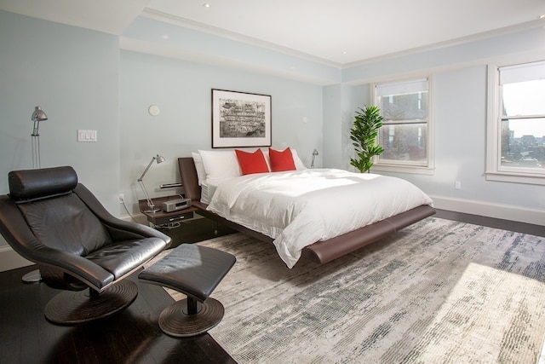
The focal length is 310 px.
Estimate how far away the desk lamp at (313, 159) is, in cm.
601.8
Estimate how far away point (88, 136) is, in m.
3.23
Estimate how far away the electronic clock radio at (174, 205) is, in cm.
378.9
